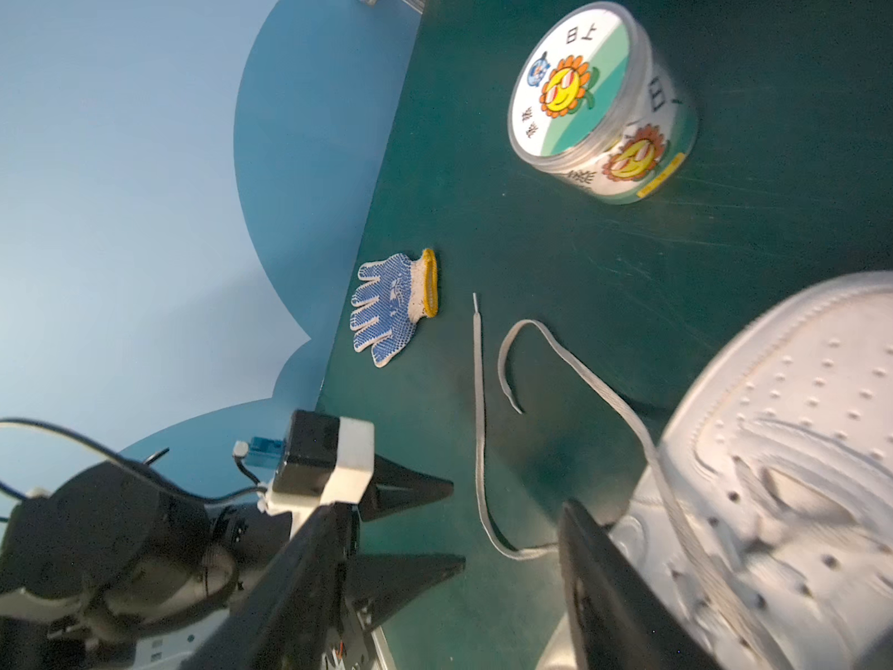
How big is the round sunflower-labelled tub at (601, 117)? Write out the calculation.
True span ≈ 11.2 cm
Edge pixels: (537, 44), (664, 180)
Span in pixels = √((664 − 537)² + (180 − 44)²) = 186 px
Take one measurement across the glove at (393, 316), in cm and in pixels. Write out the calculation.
True span ≈ 12.4 cm
Edge pixels: (392, 256), (394, 355)
Span in pixels = √((394 − 392)² + (355 − 256)²) = 99 px
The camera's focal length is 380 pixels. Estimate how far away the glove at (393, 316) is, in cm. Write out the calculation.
Distance = focal length × true span ÷ span in pixels = 380 × 12.4 ÷ 99 = 47.6 cm
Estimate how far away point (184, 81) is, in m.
0.477
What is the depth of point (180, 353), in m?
0.594
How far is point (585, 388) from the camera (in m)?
0.272
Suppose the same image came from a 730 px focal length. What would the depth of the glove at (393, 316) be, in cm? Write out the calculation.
Distance = focal length × true span ÷ span in pixels = 730 × 12.4 ÷ 99 = 91.4 cm
